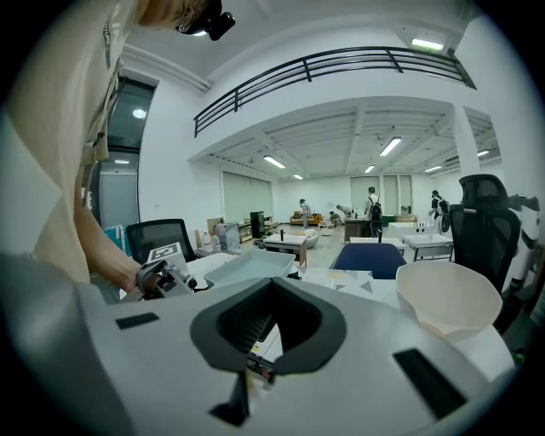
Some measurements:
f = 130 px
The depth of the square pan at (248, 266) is 43.6 cm.
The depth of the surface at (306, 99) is 138.7 cm.
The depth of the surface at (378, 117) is 158.9 cm.
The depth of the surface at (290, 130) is 240.5 cm.
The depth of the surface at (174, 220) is 93.1 cm.
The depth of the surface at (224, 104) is 225.1 cm.
